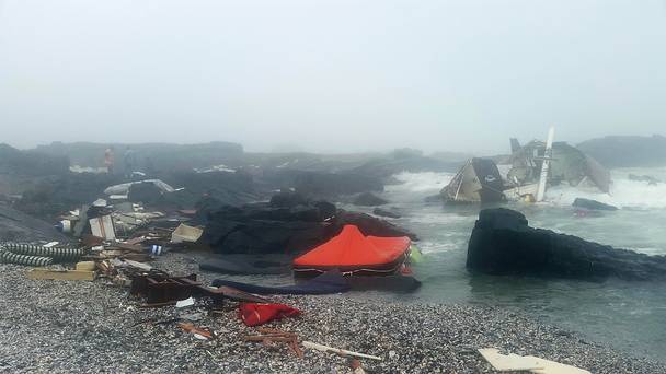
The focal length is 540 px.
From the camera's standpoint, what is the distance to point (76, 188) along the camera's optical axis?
23.3 meters

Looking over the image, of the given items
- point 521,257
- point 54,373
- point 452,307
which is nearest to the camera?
point 54,373

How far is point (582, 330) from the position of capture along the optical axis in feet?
27.4

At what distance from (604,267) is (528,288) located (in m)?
1.92

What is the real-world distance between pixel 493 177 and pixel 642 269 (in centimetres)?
1546

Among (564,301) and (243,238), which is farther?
(243,238)

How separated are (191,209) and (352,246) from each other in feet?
36.3

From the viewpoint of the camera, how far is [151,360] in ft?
20.9

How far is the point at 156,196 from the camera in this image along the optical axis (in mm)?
22062

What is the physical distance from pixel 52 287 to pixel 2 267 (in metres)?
1.97

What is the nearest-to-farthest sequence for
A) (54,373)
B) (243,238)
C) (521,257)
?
(54,373) → (521,257) → (243,238)

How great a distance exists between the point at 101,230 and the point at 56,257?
296cm

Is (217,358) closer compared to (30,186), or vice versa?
(217,358)

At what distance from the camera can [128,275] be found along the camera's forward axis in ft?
32.8

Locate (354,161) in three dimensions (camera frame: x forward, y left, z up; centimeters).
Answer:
(5191, -204, 246)

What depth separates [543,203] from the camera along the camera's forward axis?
81.0 ft

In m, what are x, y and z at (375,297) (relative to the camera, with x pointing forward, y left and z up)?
(9.98, -0.77, -2.04)

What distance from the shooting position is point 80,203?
21.4m

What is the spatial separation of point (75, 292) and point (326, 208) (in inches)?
343

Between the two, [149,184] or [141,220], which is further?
[149,184]

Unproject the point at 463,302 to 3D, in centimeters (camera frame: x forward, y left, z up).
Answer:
(1006, -242, -214)

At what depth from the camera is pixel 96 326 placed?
7.56 meters

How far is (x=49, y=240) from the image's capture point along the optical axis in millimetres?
14164
